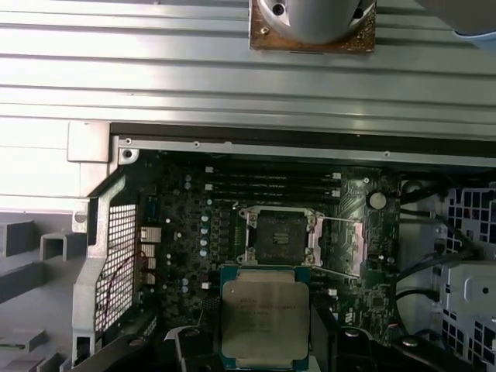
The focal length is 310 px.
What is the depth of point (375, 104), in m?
0.394
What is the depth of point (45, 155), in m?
0.395
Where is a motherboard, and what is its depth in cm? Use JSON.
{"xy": [221, 211], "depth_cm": 36.9}
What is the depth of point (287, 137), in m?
0.222
